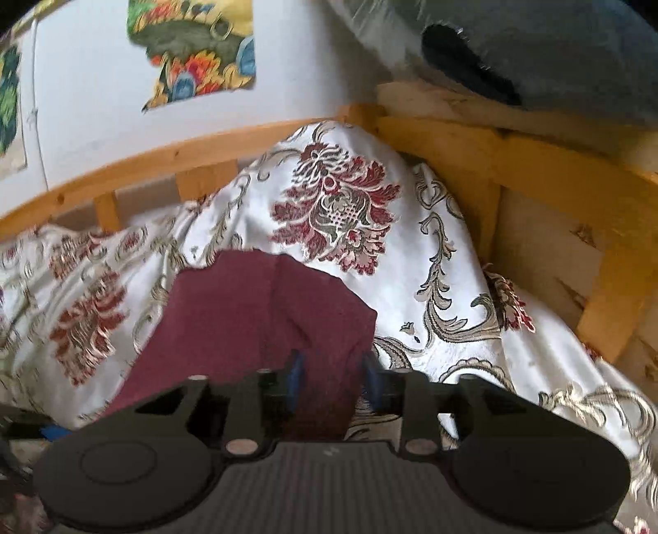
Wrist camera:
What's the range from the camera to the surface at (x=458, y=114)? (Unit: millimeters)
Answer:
306 mm
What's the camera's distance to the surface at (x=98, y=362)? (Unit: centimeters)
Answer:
28.4 cm
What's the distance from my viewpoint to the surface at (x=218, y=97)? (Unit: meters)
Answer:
0.484 m
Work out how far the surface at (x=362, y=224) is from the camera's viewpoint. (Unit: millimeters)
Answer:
335 mm
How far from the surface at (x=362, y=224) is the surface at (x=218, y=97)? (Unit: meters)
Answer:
0.421 m
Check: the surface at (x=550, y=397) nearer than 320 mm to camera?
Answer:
Yes
